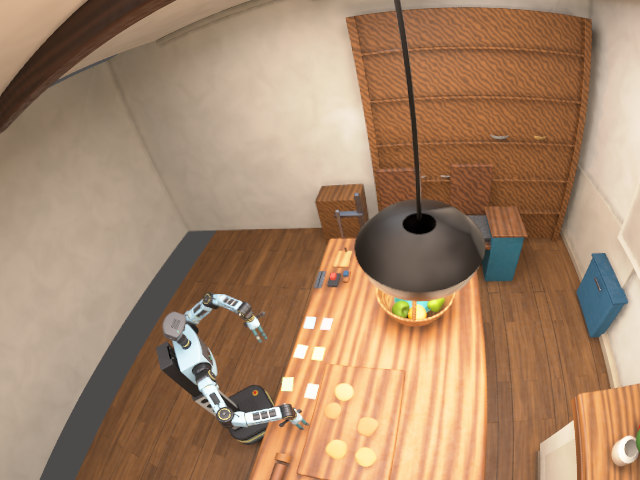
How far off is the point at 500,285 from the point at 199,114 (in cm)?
405.6

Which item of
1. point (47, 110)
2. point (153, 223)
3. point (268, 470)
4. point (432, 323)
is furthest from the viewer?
point (153, 223)

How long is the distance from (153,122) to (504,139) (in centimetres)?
435.8

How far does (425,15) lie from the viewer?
2119 millimetres

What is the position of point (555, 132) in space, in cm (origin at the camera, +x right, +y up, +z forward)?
(235.0, 107.3, 241.9)

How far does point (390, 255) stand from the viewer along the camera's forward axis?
989 millimetres

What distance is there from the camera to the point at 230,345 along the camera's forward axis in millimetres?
3160

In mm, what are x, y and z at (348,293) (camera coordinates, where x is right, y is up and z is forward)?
(204, -383, 2239)

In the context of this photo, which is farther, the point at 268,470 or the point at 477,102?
the point at 477,102

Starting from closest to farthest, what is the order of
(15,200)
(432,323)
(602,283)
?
(432,323) < (602,283) < (15,200)

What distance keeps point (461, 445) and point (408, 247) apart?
114.7 centimetres

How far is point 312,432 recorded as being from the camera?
4.901ft

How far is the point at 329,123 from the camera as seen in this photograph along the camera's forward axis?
3327 millimetres

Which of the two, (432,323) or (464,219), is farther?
(432,323)

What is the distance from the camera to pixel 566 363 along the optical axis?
6.852 ft

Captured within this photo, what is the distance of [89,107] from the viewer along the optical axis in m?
3.084

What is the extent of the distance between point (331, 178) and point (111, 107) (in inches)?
126.67

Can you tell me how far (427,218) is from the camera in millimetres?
1281

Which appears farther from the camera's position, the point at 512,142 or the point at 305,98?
the point at 305,98

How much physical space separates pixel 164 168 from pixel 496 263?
4587 mm

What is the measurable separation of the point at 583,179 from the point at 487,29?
192.3 centimetres

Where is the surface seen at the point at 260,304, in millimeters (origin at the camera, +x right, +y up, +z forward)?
(-682, -739, 3532)

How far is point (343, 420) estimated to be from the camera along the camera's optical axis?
1.516 m
